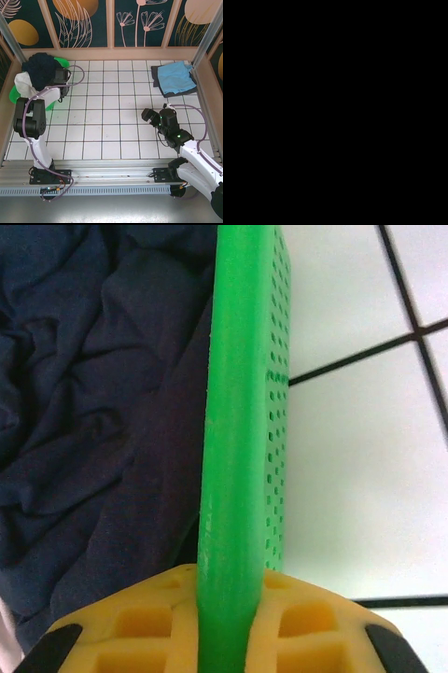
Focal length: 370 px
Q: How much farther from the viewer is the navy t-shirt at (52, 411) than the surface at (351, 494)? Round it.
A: 5cm
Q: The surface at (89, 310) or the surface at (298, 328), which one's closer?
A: The surface at (298, 328)
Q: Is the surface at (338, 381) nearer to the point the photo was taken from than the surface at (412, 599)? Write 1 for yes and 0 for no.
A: 0
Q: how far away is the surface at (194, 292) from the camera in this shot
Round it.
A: 18cm
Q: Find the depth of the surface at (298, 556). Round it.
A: 16cm
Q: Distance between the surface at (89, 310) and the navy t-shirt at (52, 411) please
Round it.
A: 6cm
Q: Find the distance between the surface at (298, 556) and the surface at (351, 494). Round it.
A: 4cm
